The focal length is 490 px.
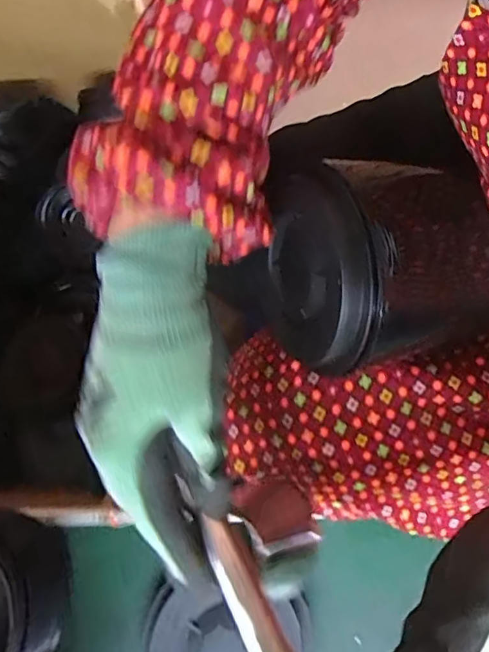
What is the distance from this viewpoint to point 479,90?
0.225 meters

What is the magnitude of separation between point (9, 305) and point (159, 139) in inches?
22.65

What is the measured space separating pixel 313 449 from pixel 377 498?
63 millimetres

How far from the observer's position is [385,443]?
13.03 inches

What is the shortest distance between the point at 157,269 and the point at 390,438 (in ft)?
0.633

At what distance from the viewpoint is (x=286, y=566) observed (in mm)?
300

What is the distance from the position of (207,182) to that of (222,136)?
0.028 m

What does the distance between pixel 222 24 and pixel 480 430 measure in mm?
292

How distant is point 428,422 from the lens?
326 mm

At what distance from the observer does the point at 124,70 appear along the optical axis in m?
0.251

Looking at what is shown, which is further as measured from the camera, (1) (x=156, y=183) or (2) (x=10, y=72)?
(2) (x=10, y=72)

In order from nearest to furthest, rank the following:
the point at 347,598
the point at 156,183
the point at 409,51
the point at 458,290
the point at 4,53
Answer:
the point at 156,183 < the point at 458,290 < the point at 409,51 < the point at 347,598 < the point at 4,53

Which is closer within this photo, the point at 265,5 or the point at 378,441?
the point at 265,5

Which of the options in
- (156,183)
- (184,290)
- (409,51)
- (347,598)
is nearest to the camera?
(156,183)

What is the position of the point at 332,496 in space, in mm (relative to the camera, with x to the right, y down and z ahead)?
(63, 110, 358)

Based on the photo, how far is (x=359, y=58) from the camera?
1.254ft

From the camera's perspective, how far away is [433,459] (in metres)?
0.335

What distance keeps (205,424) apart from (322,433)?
0.105 metres

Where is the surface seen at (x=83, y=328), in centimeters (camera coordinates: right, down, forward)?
(-22.6, -0.7, 74.9)

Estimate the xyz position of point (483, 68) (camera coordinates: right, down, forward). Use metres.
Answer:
(0.120, -0.129, 0.218)

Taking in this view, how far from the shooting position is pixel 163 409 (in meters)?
0.243

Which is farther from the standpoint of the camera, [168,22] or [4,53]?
[4,53]

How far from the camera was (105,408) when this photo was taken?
0.246m
